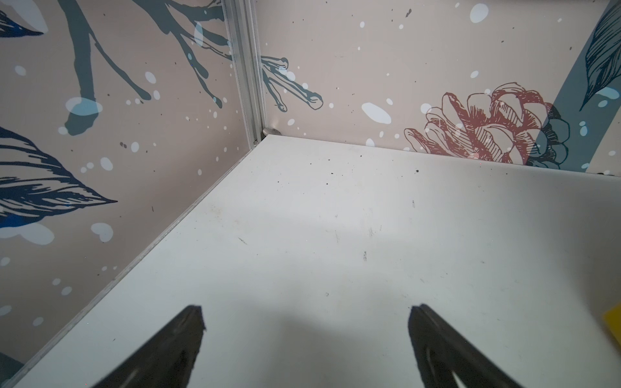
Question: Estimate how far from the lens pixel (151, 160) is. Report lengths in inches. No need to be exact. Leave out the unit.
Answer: 12

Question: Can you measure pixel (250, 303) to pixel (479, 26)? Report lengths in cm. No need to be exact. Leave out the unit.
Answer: 48

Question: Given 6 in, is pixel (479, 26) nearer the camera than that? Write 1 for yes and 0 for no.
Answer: 0

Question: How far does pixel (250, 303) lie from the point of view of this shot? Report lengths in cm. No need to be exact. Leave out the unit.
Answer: 20

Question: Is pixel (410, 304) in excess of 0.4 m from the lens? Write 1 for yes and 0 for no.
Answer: 0

